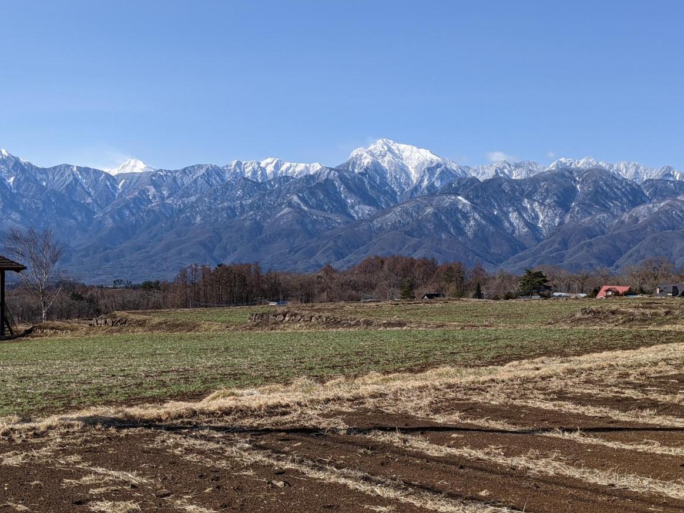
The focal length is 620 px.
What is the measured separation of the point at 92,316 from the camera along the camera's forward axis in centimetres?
7619

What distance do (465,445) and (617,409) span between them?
503cm

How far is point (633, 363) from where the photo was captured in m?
20.9

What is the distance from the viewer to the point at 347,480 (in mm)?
8340

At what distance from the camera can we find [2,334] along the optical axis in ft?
144

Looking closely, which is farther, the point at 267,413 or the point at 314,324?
the point at 314,324

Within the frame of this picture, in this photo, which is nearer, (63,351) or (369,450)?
(369,450)

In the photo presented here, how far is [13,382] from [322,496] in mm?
14426

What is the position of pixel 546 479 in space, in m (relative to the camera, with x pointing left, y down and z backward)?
(-2.73, 2.97, -8.31)

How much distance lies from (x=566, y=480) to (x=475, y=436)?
2.58m

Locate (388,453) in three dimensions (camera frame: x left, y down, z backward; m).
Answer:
(-0.72, 3.06, -9.68)

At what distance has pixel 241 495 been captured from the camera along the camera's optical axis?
305 inches

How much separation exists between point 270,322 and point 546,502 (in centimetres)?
4150

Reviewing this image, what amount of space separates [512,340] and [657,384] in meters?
14.7

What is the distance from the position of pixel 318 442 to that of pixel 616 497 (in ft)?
15.6

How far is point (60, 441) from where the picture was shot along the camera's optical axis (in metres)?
10.4

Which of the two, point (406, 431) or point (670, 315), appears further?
point (670, 315)

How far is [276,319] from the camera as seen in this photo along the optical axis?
48.7m

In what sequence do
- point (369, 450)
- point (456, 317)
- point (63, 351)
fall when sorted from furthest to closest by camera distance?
point (456, 317) > point (63, 351) > point (369, 450)

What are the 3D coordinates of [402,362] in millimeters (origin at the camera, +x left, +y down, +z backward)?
(-2281, 3969, -23389)

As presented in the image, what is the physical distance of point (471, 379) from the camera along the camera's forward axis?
17354mm

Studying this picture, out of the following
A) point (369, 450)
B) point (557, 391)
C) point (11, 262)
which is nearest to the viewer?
point (369, 450)

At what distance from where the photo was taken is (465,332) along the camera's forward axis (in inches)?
1472
